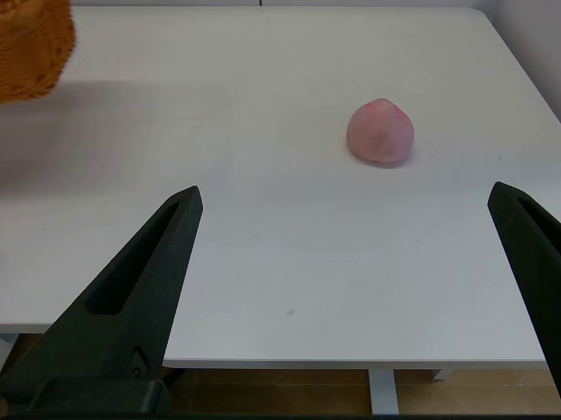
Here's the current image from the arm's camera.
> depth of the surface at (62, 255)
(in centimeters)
29.3
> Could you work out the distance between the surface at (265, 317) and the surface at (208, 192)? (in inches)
5.3
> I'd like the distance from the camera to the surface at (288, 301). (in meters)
0.278
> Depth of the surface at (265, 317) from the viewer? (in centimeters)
26.8
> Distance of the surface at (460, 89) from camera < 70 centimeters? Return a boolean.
True
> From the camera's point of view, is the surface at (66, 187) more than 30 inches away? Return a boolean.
False
